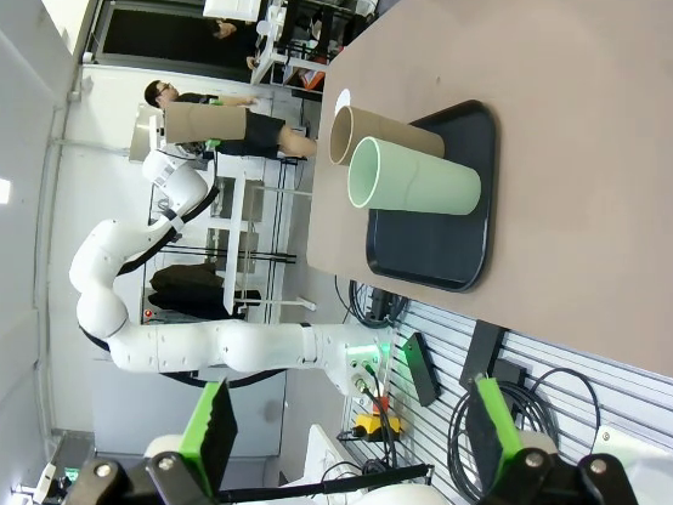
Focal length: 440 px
> Tell me if the table at (567, 145) is farther away than the spot at (54, 248).
no
> Camera-to-spot at (550, 38) range?
Roughly 0.43 m.
> Which lies at a shorter distance from the camera: the spot at (563, 474) or the spot at (278, 196)?
the spot at (563, 474)
